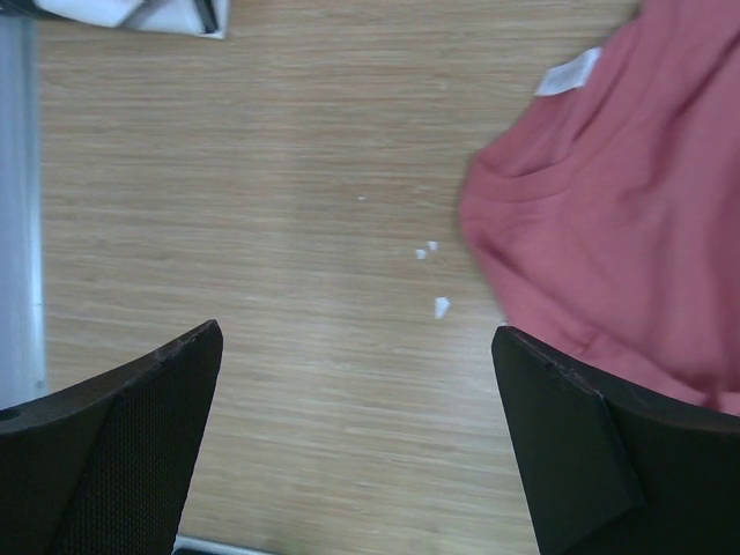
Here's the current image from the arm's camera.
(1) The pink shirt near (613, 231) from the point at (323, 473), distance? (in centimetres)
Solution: 28.3 cm
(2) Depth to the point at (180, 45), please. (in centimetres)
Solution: 34.7 cm
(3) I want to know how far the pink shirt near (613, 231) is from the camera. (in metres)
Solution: 0.304 m
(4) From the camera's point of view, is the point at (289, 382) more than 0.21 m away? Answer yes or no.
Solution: Yes
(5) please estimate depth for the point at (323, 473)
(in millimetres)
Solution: 365 mm
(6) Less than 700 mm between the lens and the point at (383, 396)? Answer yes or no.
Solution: Yes
